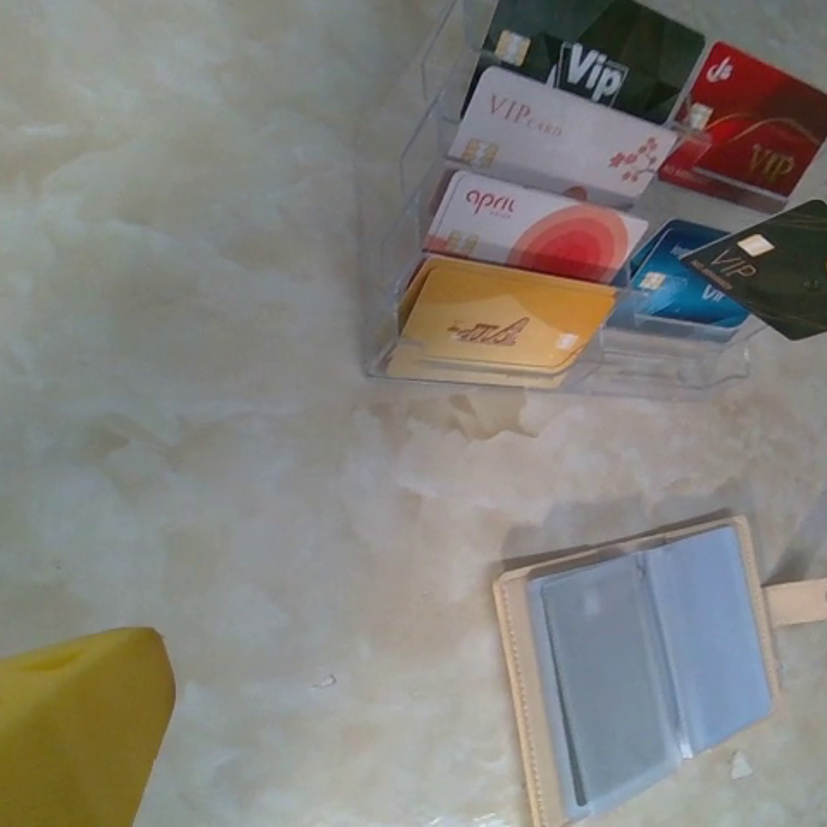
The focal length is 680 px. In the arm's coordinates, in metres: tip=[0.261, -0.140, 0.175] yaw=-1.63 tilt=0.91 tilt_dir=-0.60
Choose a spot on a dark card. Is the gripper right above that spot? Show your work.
Dark card: pixel (614, 52)
Where the gripper would land: (233, 637)
Error right in the image ≈ 0.081 m
Error up in the image ≈ 0.200 m
Image right, in the arm's axes = (cos(yaw), sin(yaw)) = (cos(-1.63), sin(-1.63)) = (-0.059, -0.998)
Image up, in the arm's axes = (-sin(yaw), cos(yaw)) = (0.998, -0.059)
Move = error right * image right + error up * image up = 0.081 * (-0.059, -0.998) + 0.200 * (0.998, -0.059) = (0.195, -0.093) m
New position = tip + move = (0.261, -0.140) + (0.195, -0.093) = (0.456, -0.233) m
Distance to move = sqrt(0.195^2 + (-0.093)^2) = 0.216 m
Lined up (within 0.02 m)? 0.216 >= 0.02, so no
